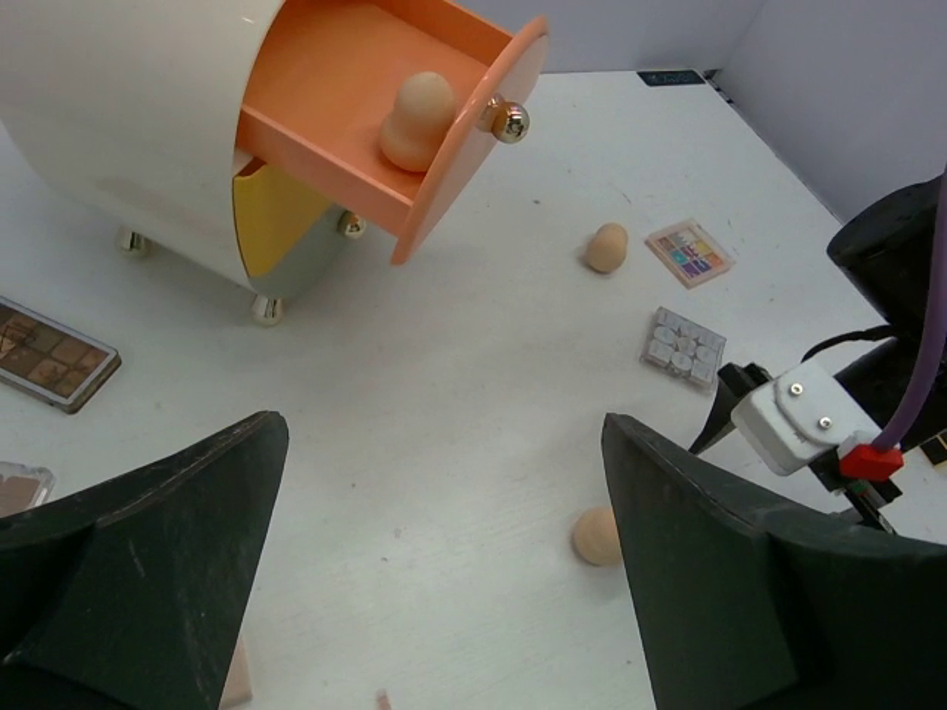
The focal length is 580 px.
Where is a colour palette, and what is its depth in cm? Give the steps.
Position in the image: (690, 252)
Opposite edges: (667, 228), (713, 278)
Size in pixels = √((713 - 667)² + (278 - 228)²) = 68 px
Physical size ≈ 7.4 cm
Distance from the camera = focal length × physical size / size in pixels = 580 × 7.4 / 68 = 63.1 cm
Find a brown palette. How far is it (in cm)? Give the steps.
Position in the image: (52, 355)
Opposite edges: (30, 394), (63, 324)
Size in pixels = √((63 - 30)² + (394 - 324)²) = 77 px
Physical size ≈ 5.6 cm
Distance from the camera = focal length × physical size / size in pixels = 580 × 5.6 / 77 = 42.2 cm
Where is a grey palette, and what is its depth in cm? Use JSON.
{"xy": [682, 345], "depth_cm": 53.0}
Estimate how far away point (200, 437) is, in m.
0.403
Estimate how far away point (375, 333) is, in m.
0.479
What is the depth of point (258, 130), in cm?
29.3
